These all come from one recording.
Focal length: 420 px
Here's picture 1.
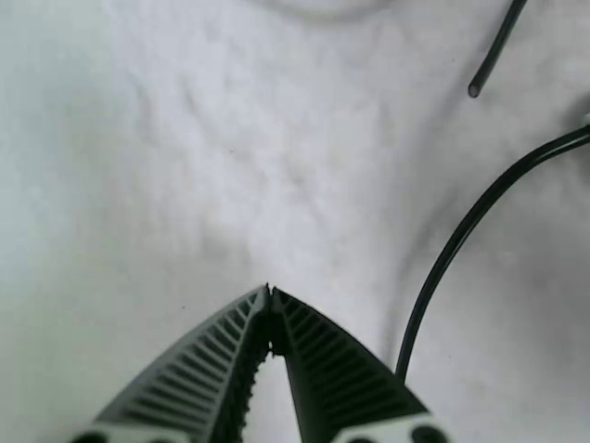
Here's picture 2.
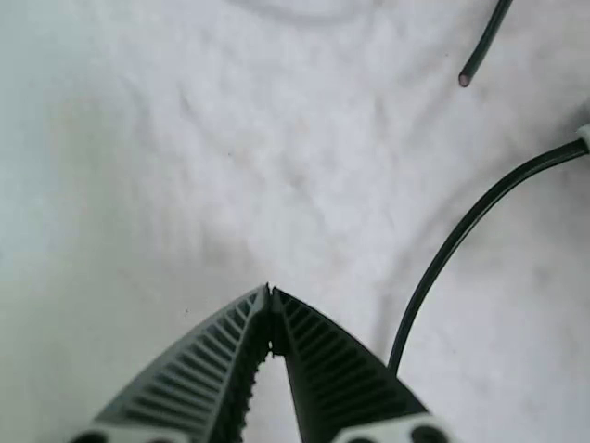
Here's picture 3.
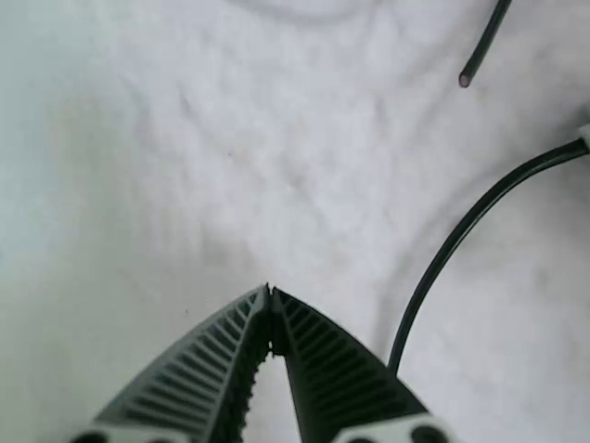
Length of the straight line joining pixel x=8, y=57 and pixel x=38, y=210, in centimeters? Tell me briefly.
The segment joining pixel x=8, y=57 and pixel x=38, y=210 has a length of 7.1 centimeters.
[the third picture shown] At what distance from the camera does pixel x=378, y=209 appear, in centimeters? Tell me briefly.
Seen from the camera, pixel x=378, y=209 lies at a depth of 15.0 centimeters.
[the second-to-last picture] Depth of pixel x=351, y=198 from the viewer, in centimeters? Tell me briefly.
Relative to the camera, pixel x=351, y=198 sits at a depth of 15.2 centimeters.
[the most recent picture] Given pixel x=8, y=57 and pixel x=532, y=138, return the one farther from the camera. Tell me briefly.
Of pixel x=8, y=57 and pixel x=532, y=138, the more remote from the camera is pixel x=8, y=57.
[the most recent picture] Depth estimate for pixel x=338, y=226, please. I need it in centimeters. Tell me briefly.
The distance between the lens and pixel x=338, y=226 is 15.3 centimeters.
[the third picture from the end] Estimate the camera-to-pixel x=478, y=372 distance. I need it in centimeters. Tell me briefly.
The distance between the lens and pixel x=478, y=372 is 14.4 centimeters.
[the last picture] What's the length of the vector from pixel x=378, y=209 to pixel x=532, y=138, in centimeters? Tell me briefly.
The Euclidean distance from pixel x=378, y=209 to pixel x=532, y=138 measures 5.5 centimeters.
